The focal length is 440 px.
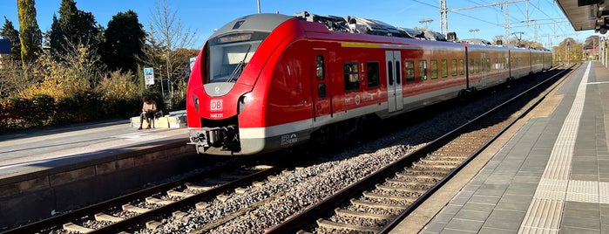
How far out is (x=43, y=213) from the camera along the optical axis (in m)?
7.32

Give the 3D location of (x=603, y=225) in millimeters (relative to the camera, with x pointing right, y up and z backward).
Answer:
(3060, -1111, -4551)

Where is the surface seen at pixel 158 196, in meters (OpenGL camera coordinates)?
(-2.56, -1.39, -7.77)

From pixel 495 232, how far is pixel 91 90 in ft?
71.8

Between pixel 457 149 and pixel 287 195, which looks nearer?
pixel 287 195

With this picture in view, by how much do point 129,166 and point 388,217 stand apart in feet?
18.0

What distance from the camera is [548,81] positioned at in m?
33.5

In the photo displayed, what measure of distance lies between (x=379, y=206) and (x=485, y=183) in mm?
1605

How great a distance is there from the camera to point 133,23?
4075 centimetres

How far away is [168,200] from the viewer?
24.7ft

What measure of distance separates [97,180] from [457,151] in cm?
735

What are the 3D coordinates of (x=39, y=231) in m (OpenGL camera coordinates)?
(-3.72, -1.61, -6.24)

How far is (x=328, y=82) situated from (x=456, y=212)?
469 cm

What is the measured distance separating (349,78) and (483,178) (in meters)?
4.23

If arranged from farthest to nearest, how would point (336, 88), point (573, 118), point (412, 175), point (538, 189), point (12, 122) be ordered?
point (12, 122), point (573, 118), point (336, 88), point (412, 175), point (538, 189)

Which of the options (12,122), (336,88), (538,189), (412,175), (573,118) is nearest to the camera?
(538,189)

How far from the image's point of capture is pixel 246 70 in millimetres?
8141

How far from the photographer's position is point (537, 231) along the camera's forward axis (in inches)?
176

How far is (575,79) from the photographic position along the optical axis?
3409cm

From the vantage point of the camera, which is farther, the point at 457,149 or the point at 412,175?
the point at 457,149

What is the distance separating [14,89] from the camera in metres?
26.1

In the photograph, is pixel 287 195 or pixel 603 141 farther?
pixel 603 141

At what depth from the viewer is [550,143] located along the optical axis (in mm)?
9125
